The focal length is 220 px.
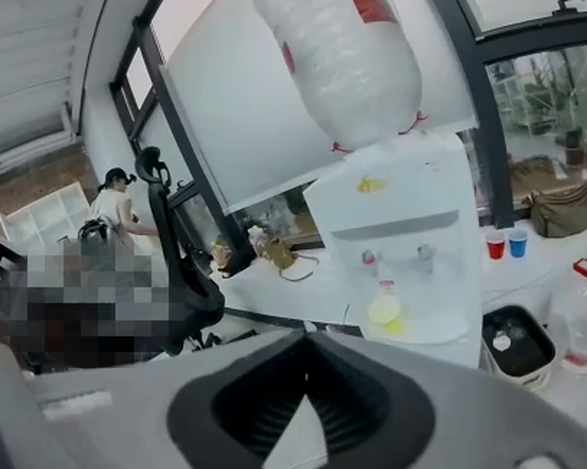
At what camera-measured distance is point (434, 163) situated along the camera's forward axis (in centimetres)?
27.9

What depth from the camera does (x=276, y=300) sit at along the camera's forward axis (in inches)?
49.23

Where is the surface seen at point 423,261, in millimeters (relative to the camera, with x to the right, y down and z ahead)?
(229, 50, 349)

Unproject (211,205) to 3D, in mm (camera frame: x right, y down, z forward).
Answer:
(-634, -219, 1617)

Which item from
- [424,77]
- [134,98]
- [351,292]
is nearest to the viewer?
[351,292]

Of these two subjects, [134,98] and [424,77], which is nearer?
[424,77]

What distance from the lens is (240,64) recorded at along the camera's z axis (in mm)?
1004

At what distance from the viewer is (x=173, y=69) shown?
1281mm

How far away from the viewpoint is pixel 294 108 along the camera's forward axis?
0.991 m

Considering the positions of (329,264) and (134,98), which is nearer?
(329,264)

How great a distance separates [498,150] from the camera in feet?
1.832

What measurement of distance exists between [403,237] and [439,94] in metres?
0.644

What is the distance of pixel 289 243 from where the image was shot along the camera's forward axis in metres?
1.415

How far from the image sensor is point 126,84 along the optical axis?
1.744 m

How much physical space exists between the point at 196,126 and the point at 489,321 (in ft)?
6.463

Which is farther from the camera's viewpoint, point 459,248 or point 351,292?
point 351,292

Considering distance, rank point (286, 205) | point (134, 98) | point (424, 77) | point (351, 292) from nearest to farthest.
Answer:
point (351, 292) < point (424, 77) < point (286, 205) < point (134, 98)

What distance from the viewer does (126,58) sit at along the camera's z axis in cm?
148.4

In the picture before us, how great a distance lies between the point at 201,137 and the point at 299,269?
1.182m

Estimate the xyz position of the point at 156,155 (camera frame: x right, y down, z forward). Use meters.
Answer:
(-0.659, -0.374, 0.915)

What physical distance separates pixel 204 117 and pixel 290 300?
1.332m

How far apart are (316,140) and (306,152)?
8.5 centimetres

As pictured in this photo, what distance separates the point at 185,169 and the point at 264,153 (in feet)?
2.918
